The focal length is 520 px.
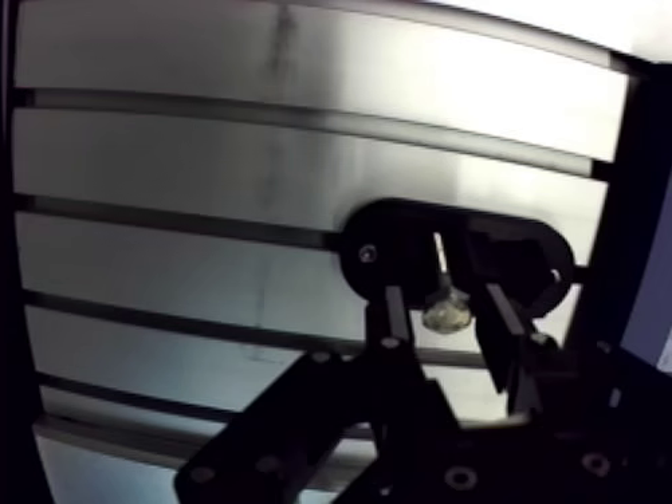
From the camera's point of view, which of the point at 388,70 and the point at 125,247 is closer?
the point at 388,70

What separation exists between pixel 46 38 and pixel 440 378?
0.793 ft

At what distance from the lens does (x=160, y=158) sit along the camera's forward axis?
0.205 m

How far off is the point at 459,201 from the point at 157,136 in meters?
0.129

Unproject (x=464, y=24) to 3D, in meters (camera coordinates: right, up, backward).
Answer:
(0.052, 0.094, -0.192)

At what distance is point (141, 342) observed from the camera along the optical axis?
0.235 metres

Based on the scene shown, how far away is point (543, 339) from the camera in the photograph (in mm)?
135

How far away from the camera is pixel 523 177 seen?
20.7cm

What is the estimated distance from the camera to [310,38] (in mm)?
189

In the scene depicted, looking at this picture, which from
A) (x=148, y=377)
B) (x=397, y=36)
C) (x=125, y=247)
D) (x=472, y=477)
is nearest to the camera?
(x=472, y=477)

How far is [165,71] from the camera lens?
0.631 feet

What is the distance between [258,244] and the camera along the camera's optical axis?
218mm

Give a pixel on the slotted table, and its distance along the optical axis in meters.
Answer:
(258, 82), 0.194 meters

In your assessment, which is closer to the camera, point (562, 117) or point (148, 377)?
point (562, 117)

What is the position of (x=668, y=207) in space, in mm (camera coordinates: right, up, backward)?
(154, 21, -202)

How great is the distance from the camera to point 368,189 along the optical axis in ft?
0.687

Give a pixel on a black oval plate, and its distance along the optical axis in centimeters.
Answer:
(526, 255), 20.7 centimeters

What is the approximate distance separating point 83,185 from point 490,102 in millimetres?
177

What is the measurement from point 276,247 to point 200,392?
0.087 metres
